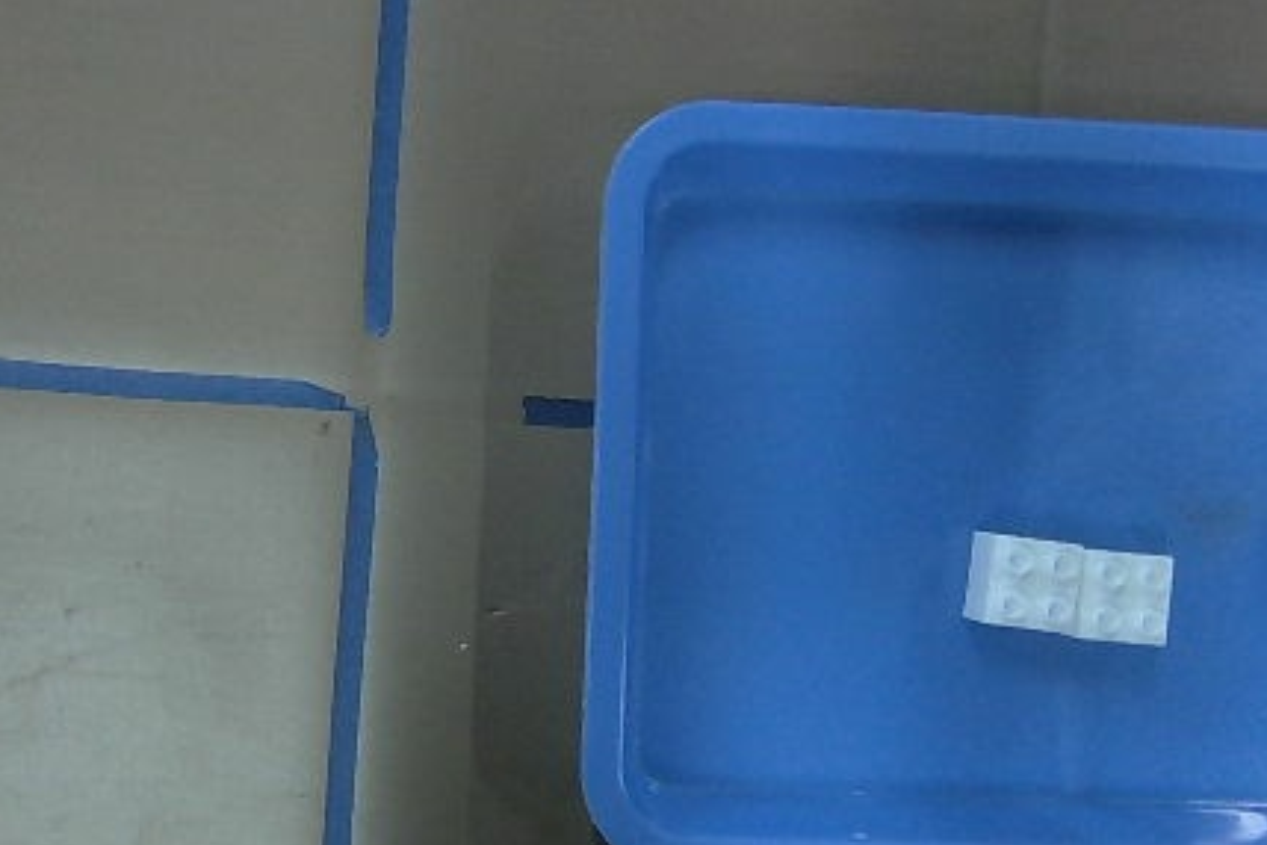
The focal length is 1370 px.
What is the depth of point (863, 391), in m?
0.506
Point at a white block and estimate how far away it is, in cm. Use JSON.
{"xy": [1026, 583], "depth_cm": 48.9}
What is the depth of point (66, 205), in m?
0.497
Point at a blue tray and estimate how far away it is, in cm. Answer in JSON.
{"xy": [896, 335], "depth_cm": 50.6}
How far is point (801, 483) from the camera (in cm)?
50.6
